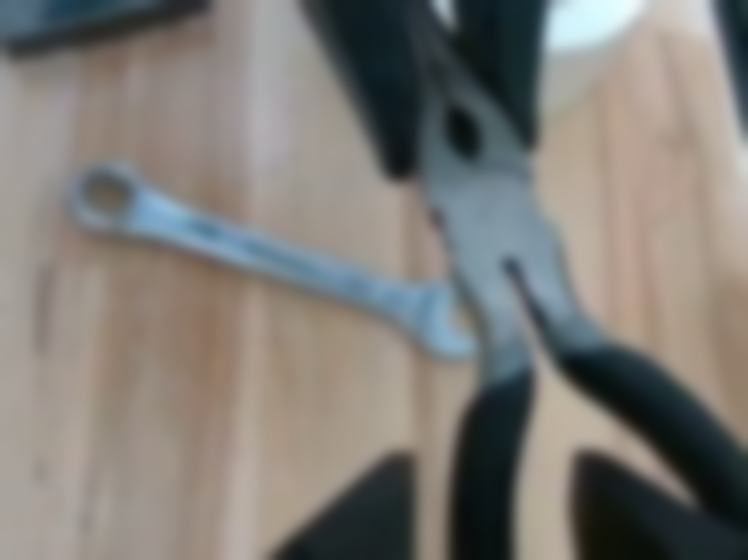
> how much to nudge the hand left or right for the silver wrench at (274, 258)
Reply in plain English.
It's 5.9 cm to the left.
